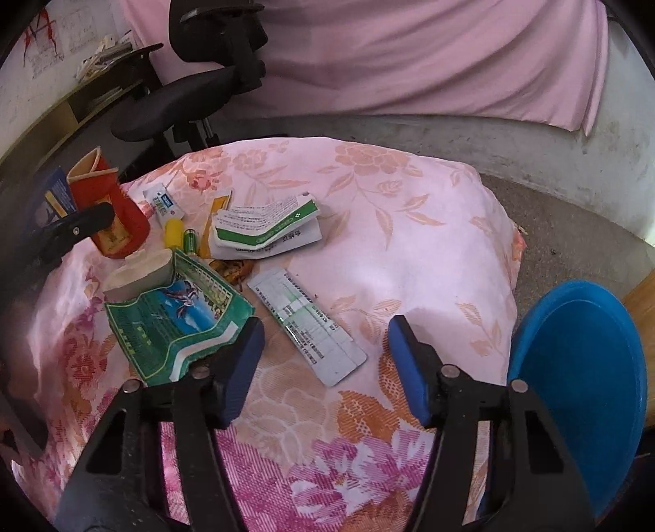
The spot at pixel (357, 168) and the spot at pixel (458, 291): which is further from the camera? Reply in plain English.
The spot at pixel (357, 168) is further.
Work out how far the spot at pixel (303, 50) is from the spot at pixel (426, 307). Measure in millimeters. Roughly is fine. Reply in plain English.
~907 mm
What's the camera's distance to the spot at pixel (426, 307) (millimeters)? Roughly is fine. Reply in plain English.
Its depth is about 118 mm.
